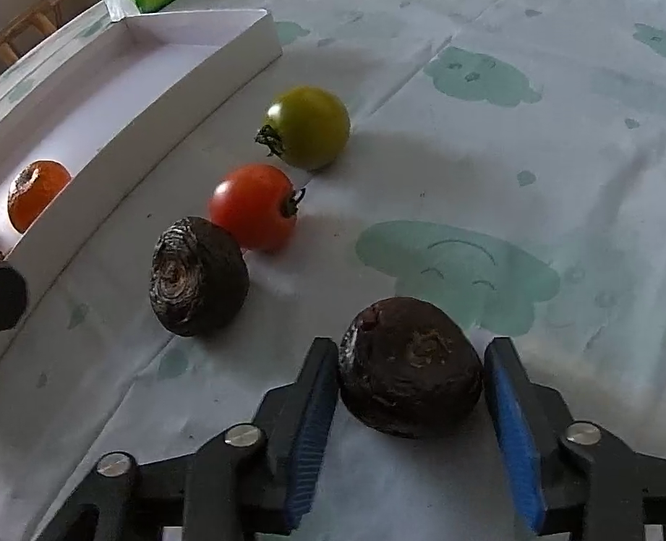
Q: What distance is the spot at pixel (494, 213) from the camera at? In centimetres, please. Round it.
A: 15cm
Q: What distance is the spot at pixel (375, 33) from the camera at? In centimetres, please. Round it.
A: 25cm
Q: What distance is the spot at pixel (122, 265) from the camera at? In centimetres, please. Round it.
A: 19cm
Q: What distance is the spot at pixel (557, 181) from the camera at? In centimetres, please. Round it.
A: 15cm
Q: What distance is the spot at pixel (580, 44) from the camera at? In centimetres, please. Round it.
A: 20cm
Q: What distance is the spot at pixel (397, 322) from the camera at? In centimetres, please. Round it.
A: 11cm
